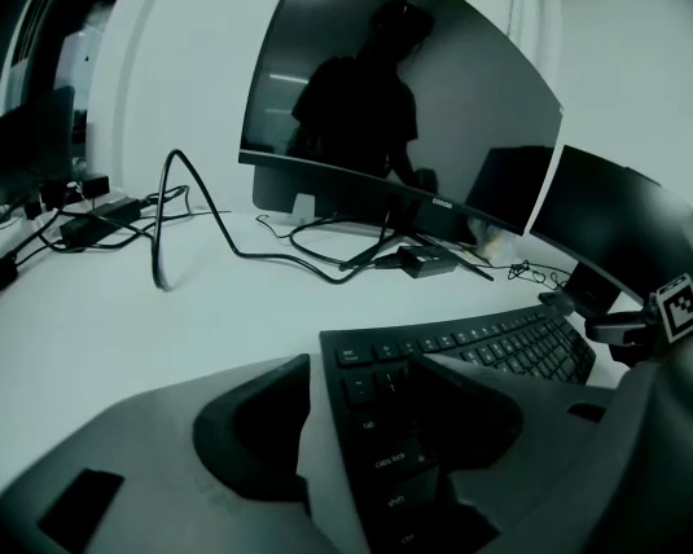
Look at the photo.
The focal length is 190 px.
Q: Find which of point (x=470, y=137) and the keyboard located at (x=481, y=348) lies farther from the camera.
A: Point (x=470, y=137).
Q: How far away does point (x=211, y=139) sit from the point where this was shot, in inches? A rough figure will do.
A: Approximately 12 in.
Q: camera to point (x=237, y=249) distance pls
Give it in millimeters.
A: Approximately 233 mm.
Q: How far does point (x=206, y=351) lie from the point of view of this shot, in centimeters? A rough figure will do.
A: Approximately 12 cm.
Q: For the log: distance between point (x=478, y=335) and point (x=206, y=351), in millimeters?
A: Approximately 192 mm.
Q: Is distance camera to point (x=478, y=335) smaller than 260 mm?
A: Yes.
